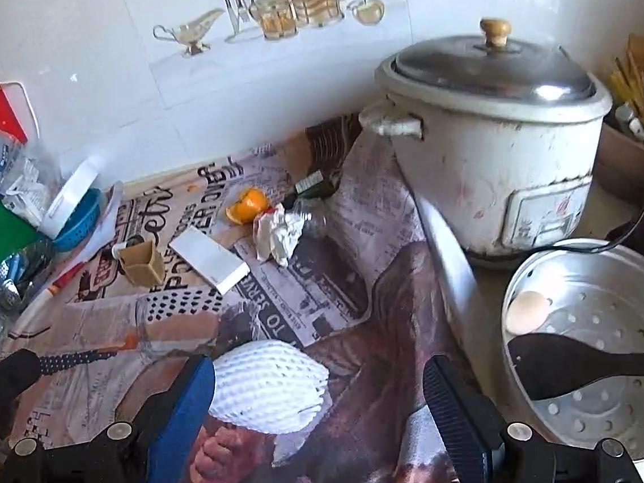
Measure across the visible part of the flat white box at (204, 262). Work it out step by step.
Real span ~ 5.2 cm
Opposite edges: (196, 273), (220, 244)
Span in the image = sqrt((220 - 196)**2 + (273 - 244)**2) = 38 px
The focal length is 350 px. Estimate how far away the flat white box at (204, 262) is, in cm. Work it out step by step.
Depth = focal length * real span / span in the image = 350 * 5.2 / 38 = 47.9 cm
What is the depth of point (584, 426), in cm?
21.9
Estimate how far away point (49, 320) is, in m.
0.481
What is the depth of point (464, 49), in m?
0.265
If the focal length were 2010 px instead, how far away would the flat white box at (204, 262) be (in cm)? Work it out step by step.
Depth = focal length * real span / span in the image = 2010 * 5.2 / 38 = 275.1 cm
